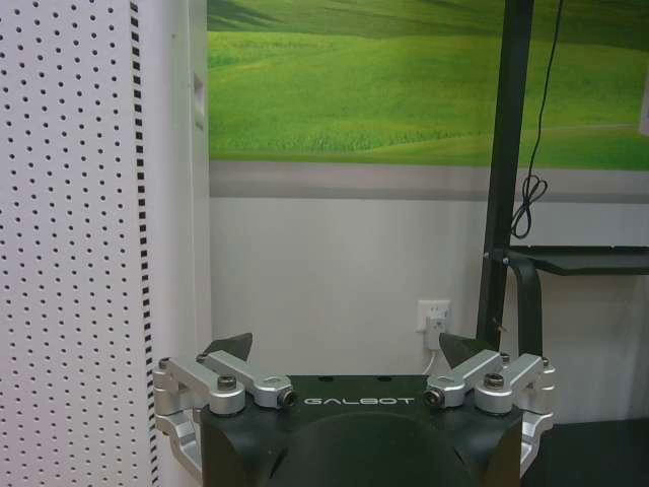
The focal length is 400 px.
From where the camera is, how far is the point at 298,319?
1.006 m

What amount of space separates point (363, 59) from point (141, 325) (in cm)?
76.7

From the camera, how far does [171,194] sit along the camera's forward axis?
44.8 centimetres

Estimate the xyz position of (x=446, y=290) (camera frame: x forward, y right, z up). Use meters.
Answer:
(1.031, 0.312, -0.106)

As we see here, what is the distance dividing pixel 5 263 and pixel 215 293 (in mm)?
573

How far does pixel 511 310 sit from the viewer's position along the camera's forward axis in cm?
105.2

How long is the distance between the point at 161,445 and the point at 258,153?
0.647 m

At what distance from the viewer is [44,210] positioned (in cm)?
40.9

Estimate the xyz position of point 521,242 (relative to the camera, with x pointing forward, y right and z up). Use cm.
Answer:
(102.4, 50.4, 1.7)

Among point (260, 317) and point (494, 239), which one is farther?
point (260, 317)

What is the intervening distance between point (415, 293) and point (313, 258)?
0.277m

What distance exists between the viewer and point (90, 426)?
1.481 ft

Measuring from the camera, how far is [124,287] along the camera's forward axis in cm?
43.1

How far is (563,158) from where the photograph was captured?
3.288ft

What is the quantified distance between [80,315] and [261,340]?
60.4 centimetres

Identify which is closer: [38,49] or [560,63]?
[38,49]

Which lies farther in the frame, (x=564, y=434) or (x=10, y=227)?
(x=564, y=434)

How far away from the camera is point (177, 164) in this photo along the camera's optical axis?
0.462 meters

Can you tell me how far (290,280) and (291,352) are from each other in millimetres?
189

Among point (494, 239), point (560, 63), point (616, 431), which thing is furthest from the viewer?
point (616, 431)

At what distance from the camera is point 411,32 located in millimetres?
918

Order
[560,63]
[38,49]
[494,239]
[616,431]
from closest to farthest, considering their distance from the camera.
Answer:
[38,49]
[494,239]
[560,63]
[616,431]

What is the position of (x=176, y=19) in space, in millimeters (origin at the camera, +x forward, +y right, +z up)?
(450, -170, 262)
